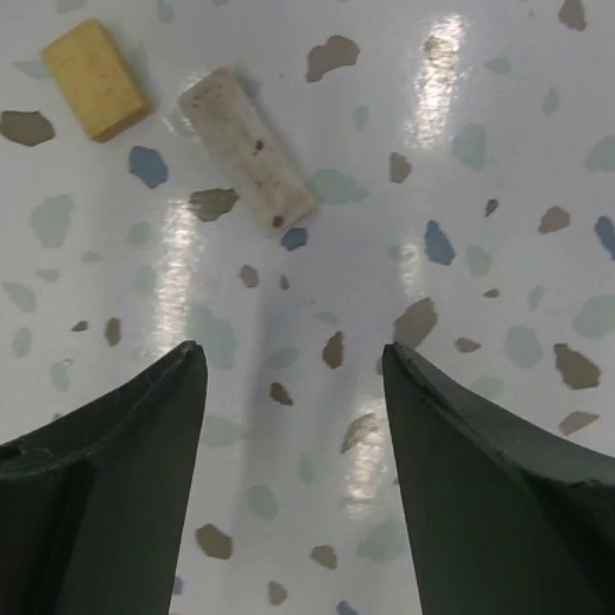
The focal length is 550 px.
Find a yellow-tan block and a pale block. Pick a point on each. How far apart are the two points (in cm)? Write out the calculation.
Yellow-tan block: at (94, 78), depth ≈ 17.6 cm
Pale block: at (247, 148), depth ≈ 17.7 cm
Offset across the image ≈ 5.4 cm
Depth offset = 17.7 − 17.6 = 0.1 cm
Straight-line distance = √(offset across the image² + depth offset²) = √(5.4² + 0.1²) = 5.4 cm
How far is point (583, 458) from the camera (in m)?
0.076
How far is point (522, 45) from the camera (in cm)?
17.9
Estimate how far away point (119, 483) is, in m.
0.082
